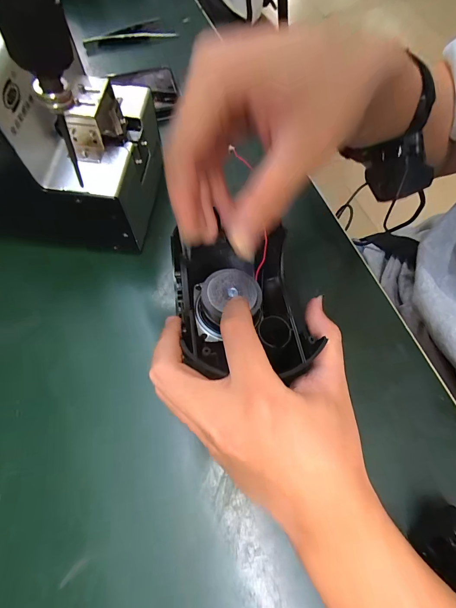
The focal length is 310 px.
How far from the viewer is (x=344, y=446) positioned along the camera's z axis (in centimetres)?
16.5

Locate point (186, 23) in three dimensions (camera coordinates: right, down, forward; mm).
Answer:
(-60, -411, 452)

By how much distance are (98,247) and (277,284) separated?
0.166 m

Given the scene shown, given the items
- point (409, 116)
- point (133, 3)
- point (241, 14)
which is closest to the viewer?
point (409, 116)

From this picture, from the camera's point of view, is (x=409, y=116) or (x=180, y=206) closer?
(x=180, y=206)

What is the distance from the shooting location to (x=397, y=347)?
25.7 centimetres

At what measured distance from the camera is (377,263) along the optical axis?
0.436 meters

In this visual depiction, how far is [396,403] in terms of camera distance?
0.788 feet

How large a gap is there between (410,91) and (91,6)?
19.74 inches

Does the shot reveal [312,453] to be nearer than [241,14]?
Yes

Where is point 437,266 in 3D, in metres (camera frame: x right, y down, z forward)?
(0.219, -0.040, 0.324)

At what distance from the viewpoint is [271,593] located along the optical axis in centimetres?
19.4

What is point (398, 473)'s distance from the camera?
218 millimetres

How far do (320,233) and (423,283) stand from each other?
0.390 feet

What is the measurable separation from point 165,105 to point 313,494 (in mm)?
415

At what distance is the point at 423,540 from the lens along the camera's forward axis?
198 millimetres

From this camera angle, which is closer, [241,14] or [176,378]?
[176,378]

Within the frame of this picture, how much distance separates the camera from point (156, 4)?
0.511 m

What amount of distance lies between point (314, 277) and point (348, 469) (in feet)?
0.536

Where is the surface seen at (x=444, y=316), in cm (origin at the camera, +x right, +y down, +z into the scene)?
(19.0, 1.1, 27.2)

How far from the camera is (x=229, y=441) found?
152 mm

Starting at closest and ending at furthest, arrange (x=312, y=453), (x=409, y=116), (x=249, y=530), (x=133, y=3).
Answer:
(x=312, y=453), (x=249, y=530), (x=409, y=116), (x=133, y=3)

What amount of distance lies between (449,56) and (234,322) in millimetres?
330
